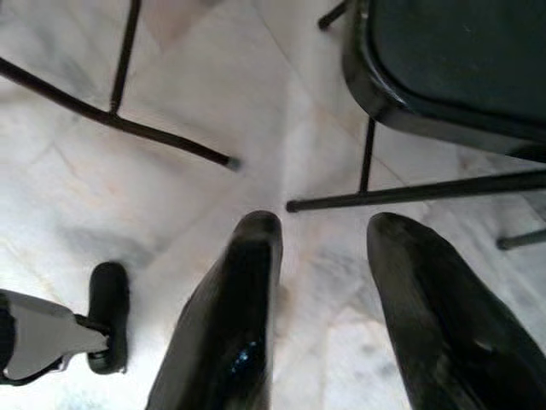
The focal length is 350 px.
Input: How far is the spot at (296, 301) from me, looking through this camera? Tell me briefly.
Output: About 668 millimetres from the camera.
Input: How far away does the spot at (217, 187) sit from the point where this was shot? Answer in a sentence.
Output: It's 694 millimetres away.
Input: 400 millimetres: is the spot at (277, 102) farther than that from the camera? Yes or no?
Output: yes
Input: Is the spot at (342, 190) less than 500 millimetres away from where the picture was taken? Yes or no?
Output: no
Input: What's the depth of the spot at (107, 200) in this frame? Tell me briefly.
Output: Estimated at 682 millimetres.
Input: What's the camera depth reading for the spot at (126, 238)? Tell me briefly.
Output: 669 millimetres.
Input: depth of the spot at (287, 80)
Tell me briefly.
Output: Maybe 745 millimetres.
